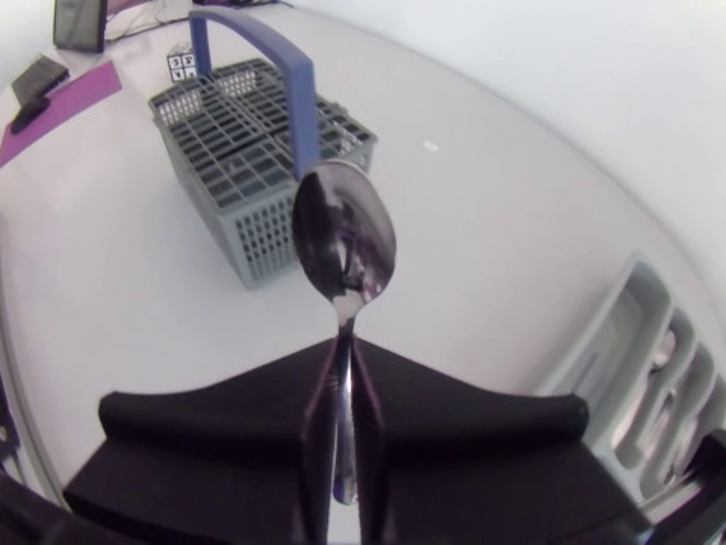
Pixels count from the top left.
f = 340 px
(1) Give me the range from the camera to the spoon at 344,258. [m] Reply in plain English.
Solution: Measured from the camera, the spoon at 344,258 is 0.095m away.
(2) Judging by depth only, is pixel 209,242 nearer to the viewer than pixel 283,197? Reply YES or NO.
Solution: NO
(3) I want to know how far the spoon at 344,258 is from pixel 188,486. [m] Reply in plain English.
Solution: Between the spoon at 344,258 and pixel 188,486, the distance is 0.071m.
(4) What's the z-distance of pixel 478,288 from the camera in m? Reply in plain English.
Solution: Pixel 478,288 lies at roughly 0.352m from the camera.
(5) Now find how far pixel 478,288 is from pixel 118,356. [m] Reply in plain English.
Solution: The Euclidean distance from pixel 118,356 to pixel 478,288 measures 0.377m.
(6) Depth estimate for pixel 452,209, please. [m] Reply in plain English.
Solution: Judging by eye, pixel 452,209 is 0.406m from the camera.
